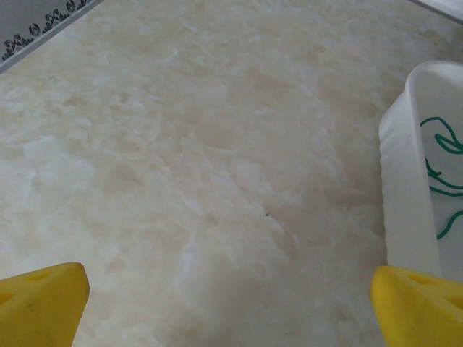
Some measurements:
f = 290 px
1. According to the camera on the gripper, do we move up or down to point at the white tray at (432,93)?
Up
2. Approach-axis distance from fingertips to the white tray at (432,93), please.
21.7 centimeters
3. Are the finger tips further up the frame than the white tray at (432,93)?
No
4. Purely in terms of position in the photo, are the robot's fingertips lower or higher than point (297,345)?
Higher
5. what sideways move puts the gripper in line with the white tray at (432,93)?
Right: 20.1 centimeters
